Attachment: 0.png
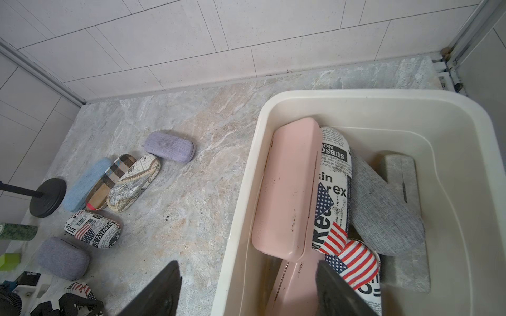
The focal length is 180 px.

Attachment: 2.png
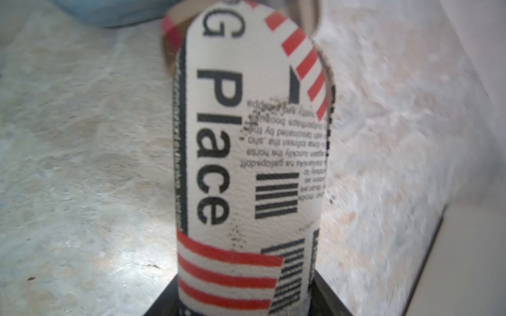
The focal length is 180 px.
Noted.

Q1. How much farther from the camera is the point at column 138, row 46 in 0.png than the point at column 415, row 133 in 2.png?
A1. 20.4 centimeters

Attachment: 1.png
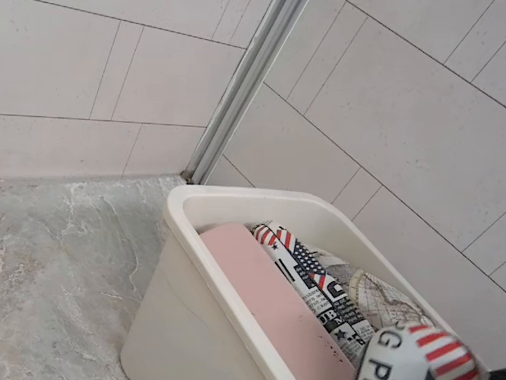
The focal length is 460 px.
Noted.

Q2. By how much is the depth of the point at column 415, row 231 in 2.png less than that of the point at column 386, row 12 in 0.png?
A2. 8.8 centimeters

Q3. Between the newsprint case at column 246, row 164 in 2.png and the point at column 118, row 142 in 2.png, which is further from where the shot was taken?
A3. the point at column 118, row 142 in 2.png

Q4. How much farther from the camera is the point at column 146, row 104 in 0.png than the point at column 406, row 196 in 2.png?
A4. 34.2 centimeters

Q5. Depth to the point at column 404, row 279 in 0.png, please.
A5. 20.1 centimeters

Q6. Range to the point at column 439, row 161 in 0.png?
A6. 21.0 centimeters

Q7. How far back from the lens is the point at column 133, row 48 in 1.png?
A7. 60.2 centimeters

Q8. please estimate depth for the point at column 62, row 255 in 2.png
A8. 12.7 centimeters

